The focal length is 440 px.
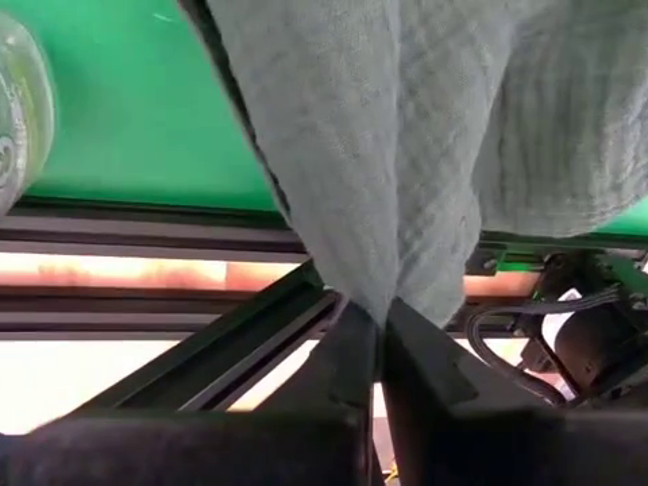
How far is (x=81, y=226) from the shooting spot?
0.201m

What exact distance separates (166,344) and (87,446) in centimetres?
23.3

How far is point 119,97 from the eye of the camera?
18.2 cm

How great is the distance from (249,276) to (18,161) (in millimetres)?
120

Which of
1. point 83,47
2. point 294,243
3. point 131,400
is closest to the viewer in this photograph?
point 131,400

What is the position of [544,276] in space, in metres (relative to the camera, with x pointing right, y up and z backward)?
(0.132, -0.020, -0.256)

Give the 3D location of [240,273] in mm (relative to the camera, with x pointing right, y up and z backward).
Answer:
(-45, -16, -240)

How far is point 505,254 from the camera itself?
245mm

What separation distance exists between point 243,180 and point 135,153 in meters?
0.049

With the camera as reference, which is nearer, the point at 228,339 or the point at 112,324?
the point at 228,339

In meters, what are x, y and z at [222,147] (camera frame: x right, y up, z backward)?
(-0.046, 0.043, -0.200)

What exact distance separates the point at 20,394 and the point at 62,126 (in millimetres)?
191

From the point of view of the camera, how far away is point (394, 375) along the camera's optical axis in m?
0.082

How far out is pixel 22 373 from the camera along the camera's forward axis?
26.9cm

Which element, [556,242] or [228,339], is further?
[556,242]

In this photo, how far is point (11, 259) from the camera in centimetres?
21.7

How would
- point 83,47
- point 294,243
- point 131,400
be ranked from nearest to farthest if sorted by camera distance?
point 131,400
point 83,47
point 294,243

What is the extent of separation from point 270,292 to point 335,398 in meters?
0.111

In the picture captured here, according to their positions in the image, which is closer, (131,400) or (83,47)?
(131,400)

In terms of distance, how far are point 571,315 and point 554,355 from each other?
0.028 metres

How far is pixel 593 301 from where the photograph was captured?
0.738 feet

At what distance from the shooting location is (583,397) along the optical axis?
0.214 m

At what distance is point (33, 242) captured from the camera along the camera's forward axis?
0.200 meters
